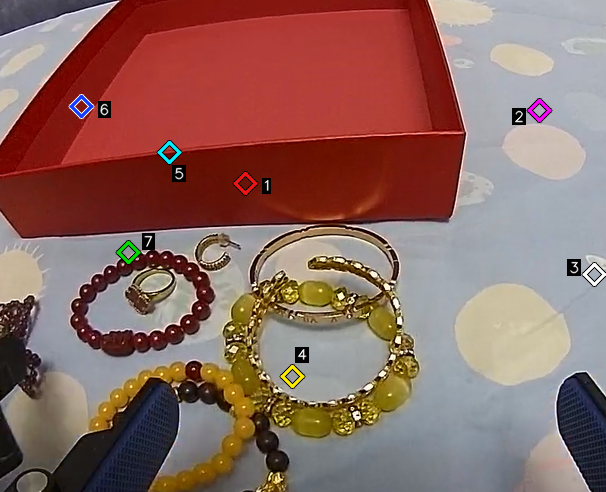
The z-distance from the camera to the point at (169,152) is 185 mm.
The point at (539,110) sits 252 mm from the camera.
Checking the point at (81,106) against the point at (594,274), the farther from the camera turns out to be the point at (81,106).
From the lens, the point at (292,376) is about 172 mm away.
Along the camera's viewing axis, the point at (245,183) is 197 mm out.
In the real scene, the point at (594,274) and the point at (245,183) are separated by 157 mm, point to point.
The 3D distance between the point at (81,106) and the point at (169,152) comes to 163 mm.
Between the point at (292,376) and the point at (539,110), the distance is 212 mm.
